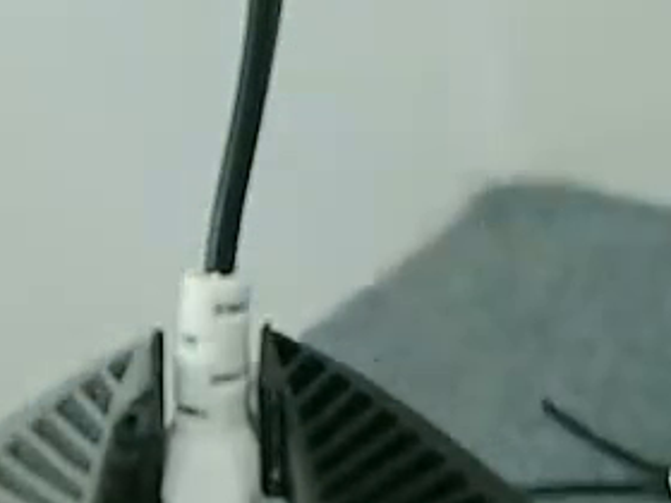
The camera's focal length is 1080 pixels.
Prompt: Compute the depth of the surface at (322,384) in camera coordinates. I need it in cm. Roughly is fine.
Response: 12 cm

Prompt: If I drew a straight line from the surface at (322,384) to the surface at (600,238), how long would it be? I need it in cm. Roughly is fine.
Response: 63 cm

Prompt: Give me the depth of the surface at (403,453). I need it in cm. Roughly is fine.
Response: 10 cm

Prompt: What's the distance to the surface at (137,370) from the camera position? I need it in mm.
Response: 118 mm

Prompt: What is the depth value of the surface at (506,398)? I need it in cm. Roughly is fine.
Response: 60 cm

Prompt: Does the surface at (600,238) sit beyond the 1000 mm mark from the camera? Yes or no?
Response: no

